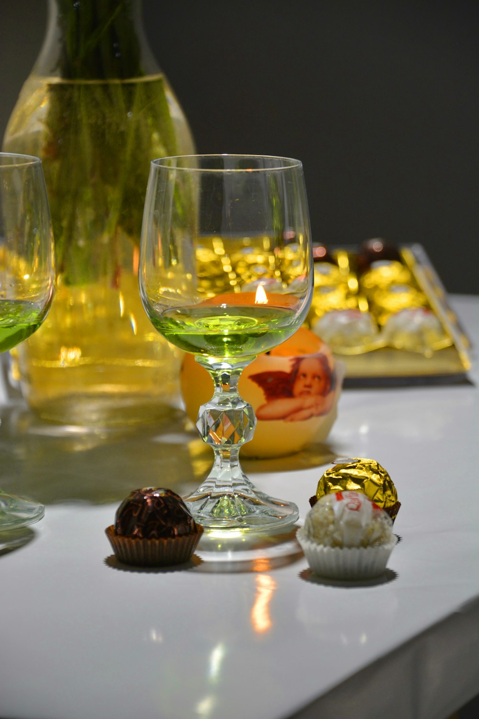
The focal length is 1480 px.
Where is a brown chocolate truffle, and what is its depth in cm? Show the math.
Pixel: (153, 529)
Edges: (107, 527), (202, 530)
Size in pixels = √((202 - 107)² + (530 - 527)²) = 95 px
Real size ≈ 3.3 cm
Depth = focal length × real size / size in pixels = 1480 × 3.3 / 95 = 51.4 cm
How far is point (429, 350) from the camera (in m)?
0.783
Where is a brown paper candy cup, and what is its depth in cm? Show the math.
Pixel: (153, 549)
Edges: (113, 549), (195, 548)
Size in pixels = √((195 - 113)² + (549 - 548)²) = 82 px
Real size ≈ 2.9 cm
Depth = focal length × real size / size in pixels = 1480 × 2.9 / 82 = 52.3 cm
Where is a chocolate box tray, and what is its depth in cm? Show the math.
Pixel: (403, 359)
Edges: (397, 248), (421, 383)
Size in pixels = √((421 - 397)² + (383 - 248)²) = 137 px
Real size ≈ 7.2 cm
Depth = focal length × real size / size in pixels = 1480 × 7.2 / 137 = 77.8 cm
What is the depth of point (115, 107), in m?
0.677
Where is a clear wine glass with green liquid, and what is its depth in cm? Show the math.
Pixel: (228, 298)
Edges: (222, 155), (234, 528)
Size in pixels = √((234 - 222)² + (528 - 155)²) = 373 px
Real size ≈ 14.1 cm
Depth = focal length × real size / size in pixels = 1480 × 14.1 / 373 = 55.9 cm
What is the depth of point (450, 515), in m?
0.569
